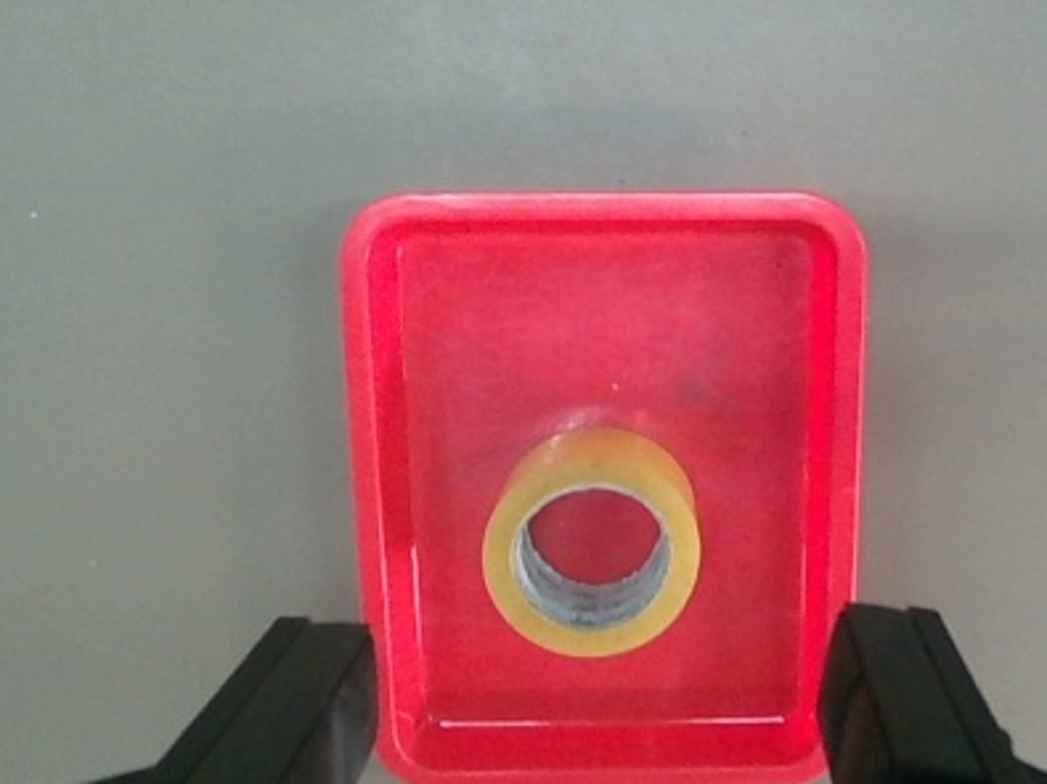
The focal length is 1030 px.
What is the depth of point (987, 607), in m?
0.585
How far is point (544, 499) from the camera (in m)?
0.514
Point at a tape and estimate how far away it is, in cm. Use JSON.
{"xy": [579, 621], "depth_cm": 53.5}
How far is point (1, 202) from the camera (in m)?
0.535
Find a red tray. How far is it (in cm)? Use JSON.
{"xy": [510, 319], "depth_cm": 54.9}
